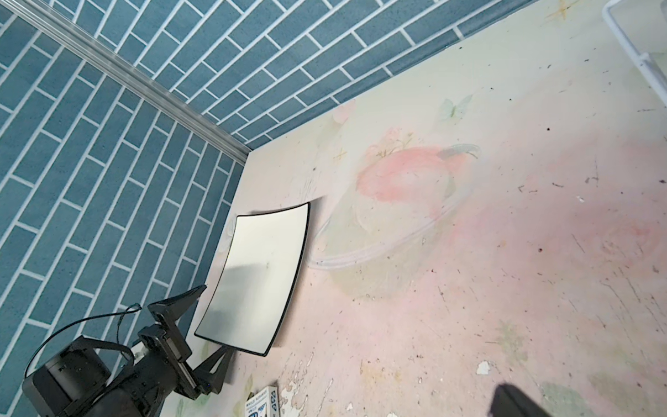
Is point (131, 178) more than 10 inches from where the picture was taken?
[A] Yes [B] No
A
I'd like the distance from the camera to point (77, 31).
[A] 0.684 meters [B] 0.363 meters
A
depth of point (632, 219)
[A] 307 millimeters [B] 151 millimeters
A
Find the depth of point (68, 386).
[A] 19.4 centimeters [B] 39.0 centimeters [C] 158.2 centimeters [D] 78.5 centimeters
B
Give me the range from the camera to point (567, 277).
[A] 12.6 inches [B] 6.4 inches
A
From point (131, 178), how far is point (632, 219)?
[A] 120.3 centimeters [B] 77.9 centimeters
B
